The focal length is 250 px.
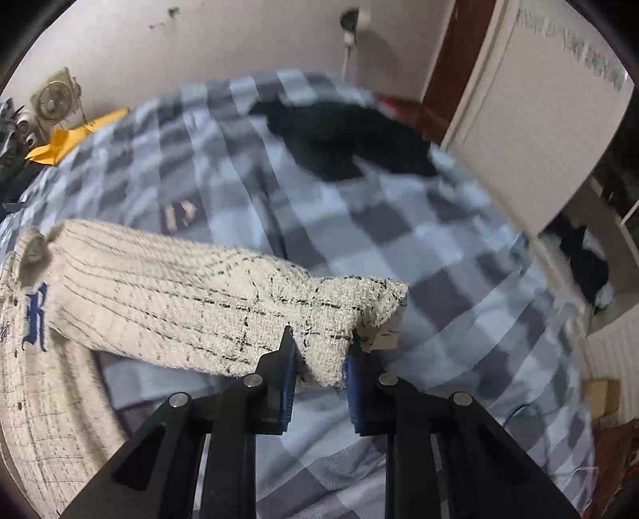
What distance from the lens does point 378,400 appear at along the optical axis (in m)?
0.076

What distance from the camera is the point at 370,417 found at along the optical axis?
0.069 m

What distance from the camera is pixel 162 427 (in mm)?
55

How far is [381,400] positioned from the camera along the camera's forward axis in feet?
0.248

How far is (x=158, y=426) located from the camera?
55mm

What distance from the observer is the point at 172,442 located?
49 millimetres
